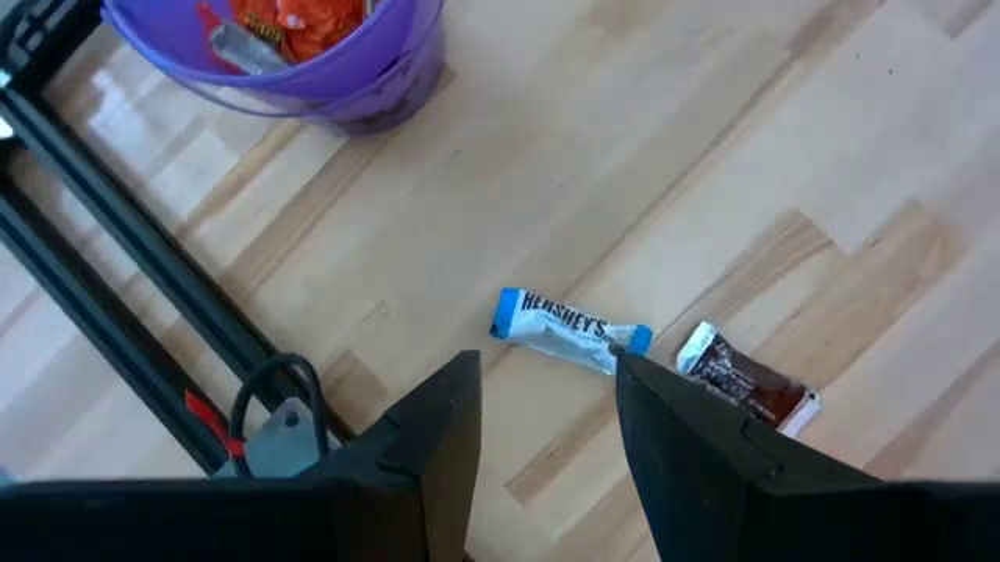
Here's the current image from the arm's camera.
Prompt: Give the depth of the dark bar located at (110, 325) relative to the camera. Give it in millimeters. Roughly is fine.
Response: 307

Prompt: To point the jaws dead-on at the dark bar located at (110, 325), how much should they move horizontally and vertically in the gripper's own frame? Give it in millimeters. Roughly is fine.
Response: left by 253, down by 72

